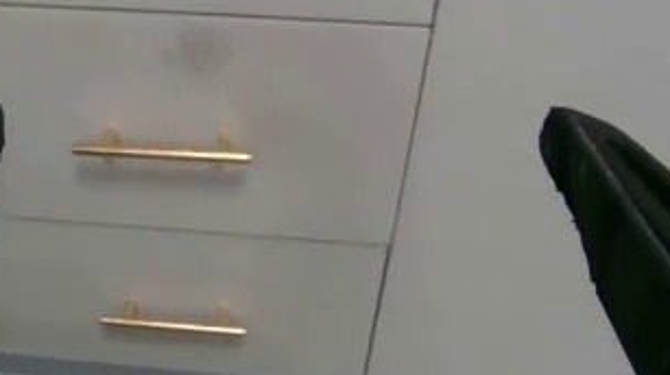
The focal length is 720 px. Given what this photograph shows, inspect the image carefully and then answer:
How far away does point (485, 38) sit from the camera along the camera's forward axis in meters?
0.558

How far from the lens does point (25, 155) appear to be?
24.48 inches

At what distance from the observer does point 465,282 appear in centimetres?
75.1

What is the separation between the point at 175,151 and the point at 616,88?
0.362 metres

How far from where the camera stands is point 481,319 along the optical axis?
31.25 inches

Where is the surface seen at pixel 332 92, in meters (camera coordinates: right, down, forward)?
(-0.004, -0.079, 0.584)

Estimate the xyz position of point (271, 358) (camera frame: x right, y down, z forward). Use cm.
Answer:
(-7.8, 20.0, 84.7)

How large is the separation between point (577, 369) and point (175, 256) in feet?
1.580

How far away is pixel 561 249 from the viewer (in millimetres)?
720

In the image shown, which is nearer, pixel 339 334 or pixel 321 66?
pixel 321 66

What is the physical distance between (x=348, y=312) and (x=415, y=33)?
34.9cm

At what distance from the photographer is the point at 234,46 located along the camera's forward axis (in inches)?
21.67

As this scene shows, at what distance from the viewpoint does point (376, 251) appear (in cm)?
71.8

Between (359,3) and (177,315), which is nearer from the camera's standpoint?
(359,3)

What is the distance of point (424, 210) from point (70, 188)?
0.334 metres

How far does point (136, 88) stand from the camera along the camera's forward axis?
574 mm

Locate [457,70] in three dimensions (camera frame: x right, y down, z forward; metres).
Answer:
(0.093, -0.093, 0.576)

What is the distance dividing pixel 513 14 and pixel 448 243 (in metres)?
0.249

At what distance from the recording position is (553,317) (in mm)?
795

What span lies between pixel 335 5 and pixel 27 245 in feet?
1.364

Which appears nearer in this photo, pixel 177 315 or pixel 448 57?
pixel 448 57
